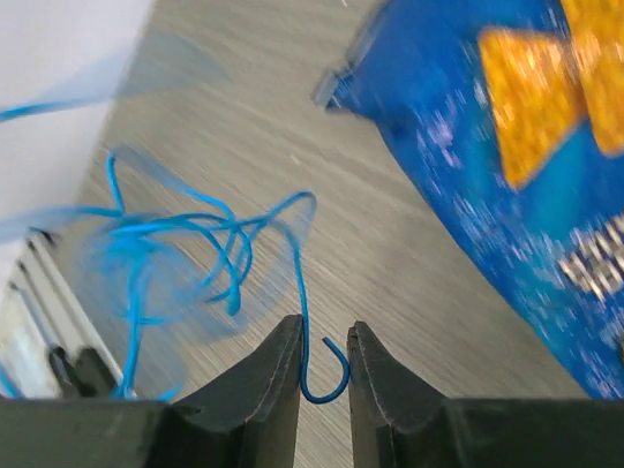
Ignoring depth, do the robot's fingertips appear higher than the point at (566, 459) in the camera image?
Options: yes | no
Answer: yes
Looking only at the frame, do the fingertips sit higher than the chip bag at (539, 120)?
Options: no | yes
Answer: no
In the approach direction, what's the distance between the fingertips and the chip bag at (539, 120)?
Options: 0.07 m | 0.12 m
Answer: 0.07 m
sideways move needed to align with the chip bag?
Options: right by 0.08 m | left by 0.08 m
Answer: right by 0.08 m
